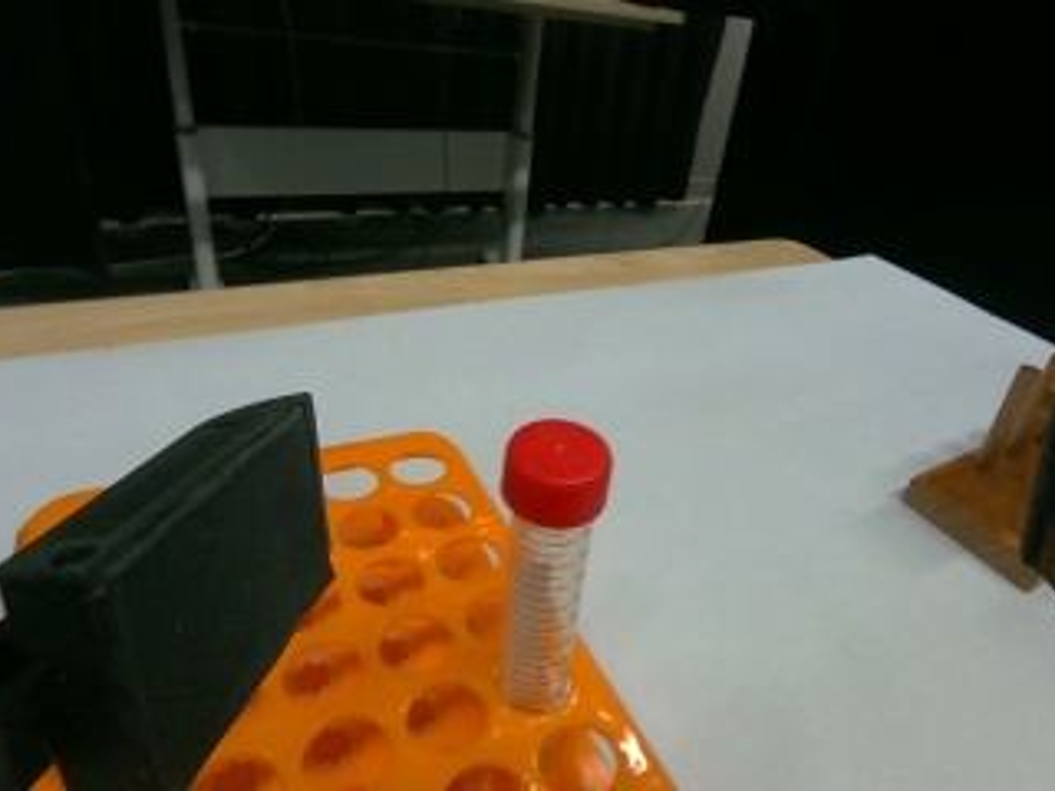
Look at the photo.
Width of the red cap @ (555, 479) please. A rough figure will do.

2 centimetres

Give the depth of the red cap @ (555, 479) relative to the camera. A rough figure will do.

13 centimetres

